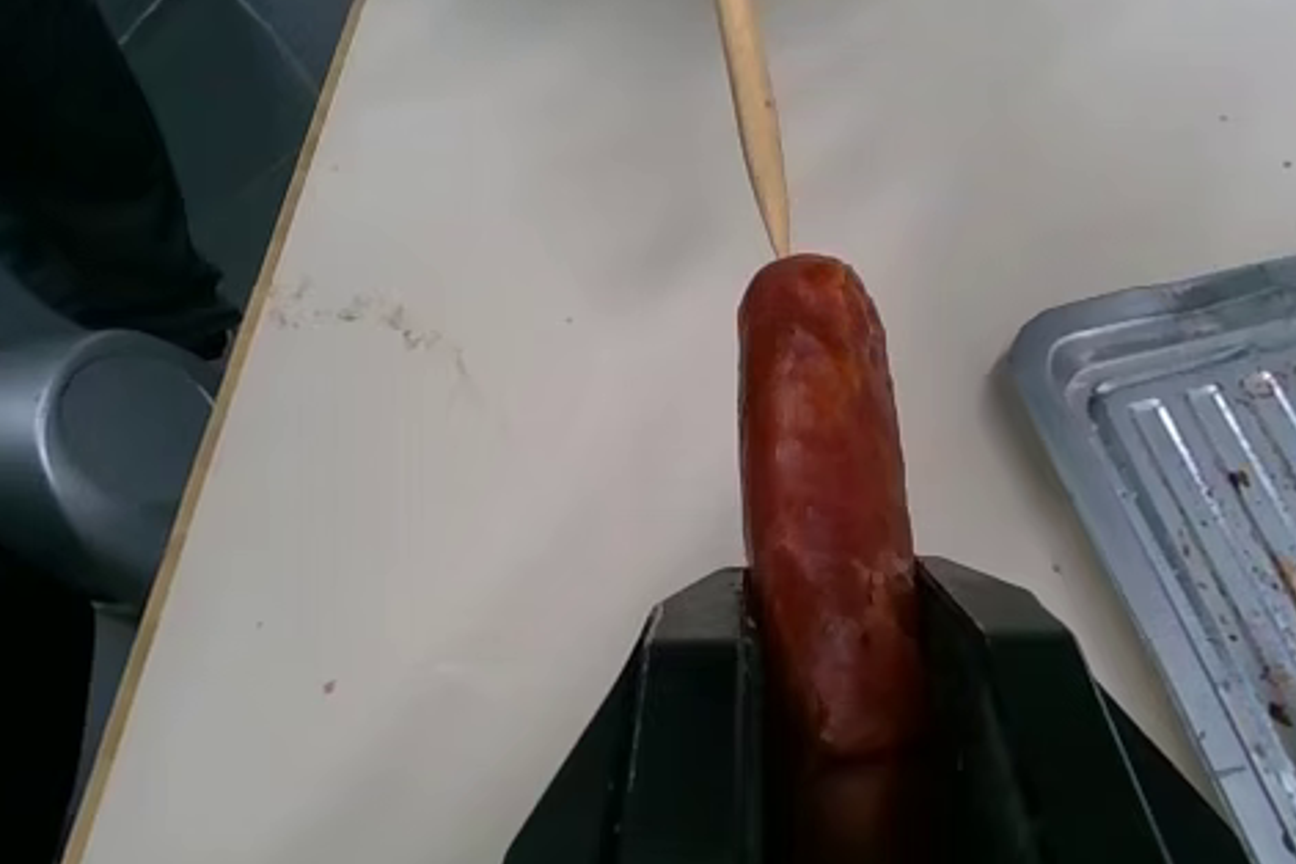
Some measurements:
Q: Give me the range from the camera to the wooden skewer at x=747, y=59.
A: 153 millimeters
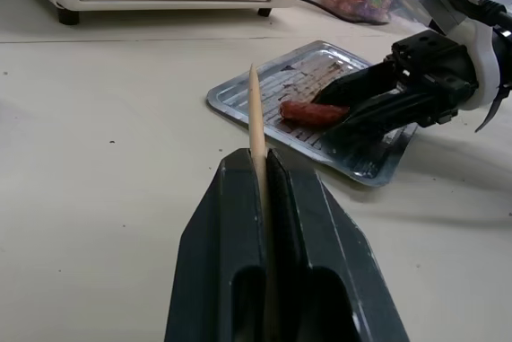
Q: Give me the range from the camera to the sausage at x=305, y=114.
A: 262 millimeters
